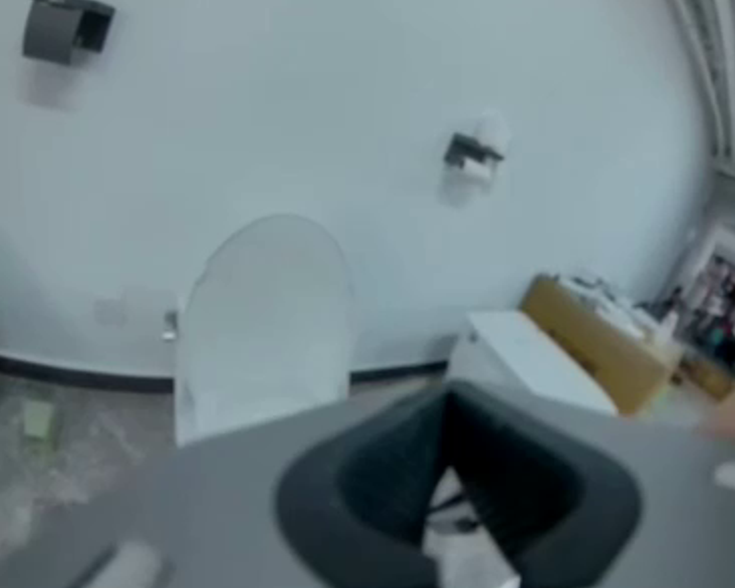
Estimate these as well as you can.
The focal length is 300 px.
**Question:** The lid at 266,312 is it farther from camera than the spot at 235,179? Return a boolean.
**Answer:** false

